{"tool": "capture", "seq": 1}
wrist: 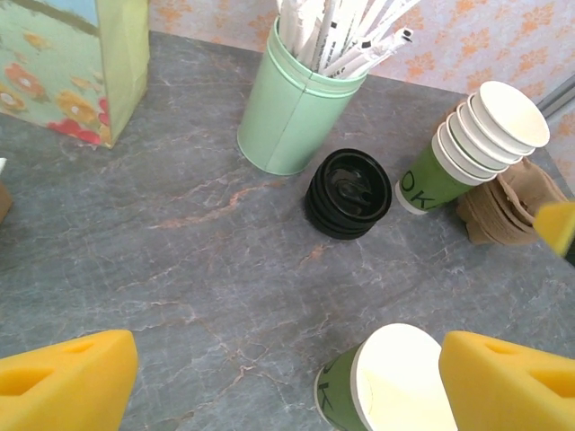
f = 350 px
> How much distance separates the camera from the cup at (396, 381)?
Approximately 26.0cm.
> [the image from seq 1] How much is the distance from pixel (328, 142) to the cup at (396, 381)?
Approximately 33.9cm.
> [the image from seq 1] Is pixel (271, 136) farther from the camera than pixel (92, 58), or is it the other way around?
Pixel (271, 136).
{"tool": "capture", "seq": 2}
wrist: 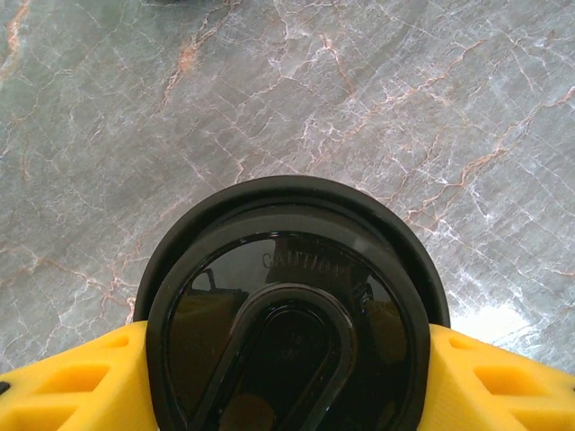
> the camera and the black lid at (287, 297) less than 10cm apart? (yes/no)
Yes.
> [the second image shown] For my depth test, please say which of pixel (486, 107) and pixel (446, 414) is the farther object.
Pixel (486, 107).
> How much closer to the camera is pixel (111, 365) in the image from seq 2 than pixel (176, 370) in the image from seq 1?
23.7cm.
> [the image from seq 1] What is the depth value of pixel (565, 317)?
Approximately 49.5cm.
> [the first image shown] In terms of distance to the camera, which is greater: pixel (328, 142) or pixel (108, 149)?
Pixel (328, 142).
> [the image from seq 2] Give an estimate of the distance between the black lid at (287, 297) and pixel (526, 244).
Approximately 17.9cm.
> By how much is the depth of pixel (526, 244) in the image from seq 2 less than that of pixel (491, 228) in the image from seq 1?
25.5cm.
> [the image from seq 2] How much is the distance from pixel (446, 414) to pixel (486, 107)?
Approximately 18.3cm.
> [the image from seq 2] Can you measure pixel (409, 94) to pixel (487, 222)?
Approximately 8.6cm.
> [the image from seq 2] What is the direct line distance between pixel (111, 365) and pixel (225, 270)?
Approximately 3.0cm.
